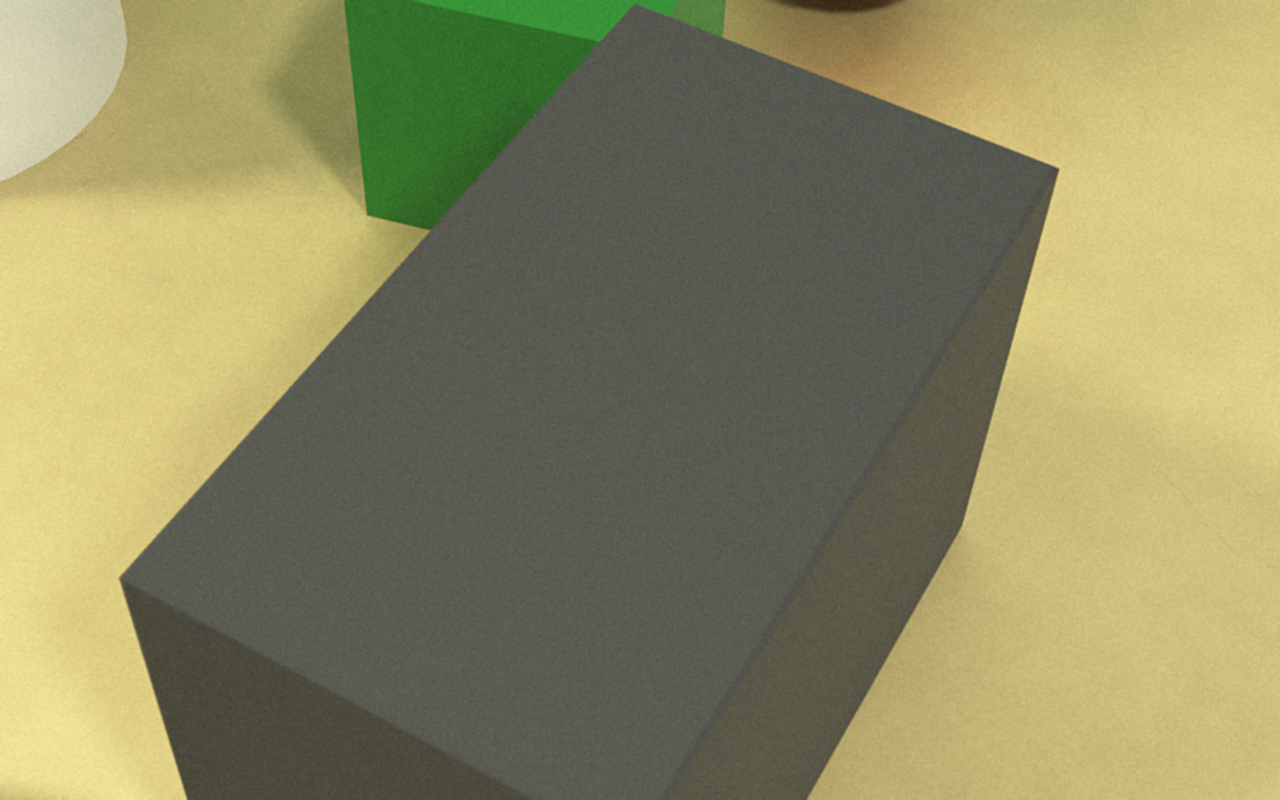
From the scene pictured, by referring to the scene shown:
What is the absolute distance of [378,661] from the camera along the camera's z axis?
8.48 inches

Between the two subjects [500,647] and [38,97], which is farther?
[38,97]

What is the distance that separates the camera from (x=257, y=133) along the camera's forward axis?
0.393m

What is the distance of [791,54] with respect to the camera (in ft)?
1.358

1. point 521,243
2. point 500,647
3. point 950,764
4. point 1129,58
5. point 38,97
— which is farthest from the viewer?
point 1129,58

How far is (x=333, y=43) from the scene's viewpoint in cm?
41.1

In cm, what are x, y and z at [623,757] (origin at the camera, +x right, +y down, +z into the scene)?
(-0.2, 3.8, 20.9)

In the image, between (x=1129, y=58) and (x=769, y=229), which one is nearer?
(x=769, y=229)

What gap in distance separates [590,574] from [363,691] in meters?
0.029

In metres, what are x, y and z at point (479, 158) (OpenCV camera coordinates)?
(-0.029, -0.044, 0.358)

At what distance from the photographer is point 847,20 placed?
422 mm

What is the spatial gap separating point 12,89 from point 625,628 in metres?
0.209

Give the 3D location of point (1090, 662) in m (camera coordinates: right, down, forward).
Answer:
(0.074, 0.043, 0.320)

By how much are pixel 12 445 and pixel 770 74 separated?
152mm

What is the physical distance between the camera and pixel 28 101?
37.5 centimetres

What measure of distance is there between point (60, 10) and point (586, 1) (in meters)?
0.107

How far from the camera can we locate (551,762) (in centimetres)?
20.8

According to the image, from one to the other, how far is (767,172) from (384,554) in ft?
0.262

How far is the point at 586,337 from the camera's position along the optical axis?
0.247 m

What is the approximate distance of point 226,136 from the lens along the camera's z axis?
15.44 inches

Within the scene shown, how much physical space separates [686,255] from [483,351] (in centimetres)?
3.1

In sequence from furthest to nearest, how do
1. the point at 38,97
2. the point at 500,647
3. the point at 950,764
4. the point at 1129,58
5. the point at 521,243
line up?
the point at 1129,58, the point at 38,97, the point at 950,764, the point at 521,243, the point at 500,647
